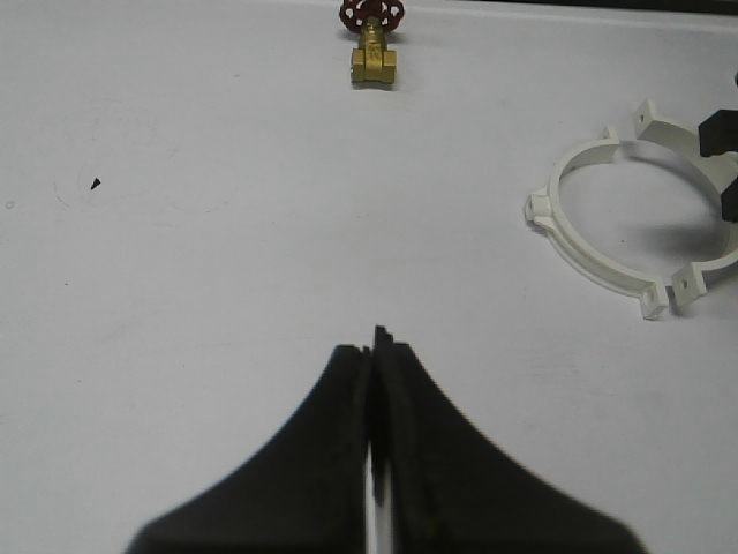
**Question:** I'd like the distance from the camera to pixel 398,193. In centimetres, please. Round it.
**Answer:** 40 centimetres

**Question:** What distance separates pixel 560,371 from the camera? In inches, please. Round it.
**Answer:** 13 inches

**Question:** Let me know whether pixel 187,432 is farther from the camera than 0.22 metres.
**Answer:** yes

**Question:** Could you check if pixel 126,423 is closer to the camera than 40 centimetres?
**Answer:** yes

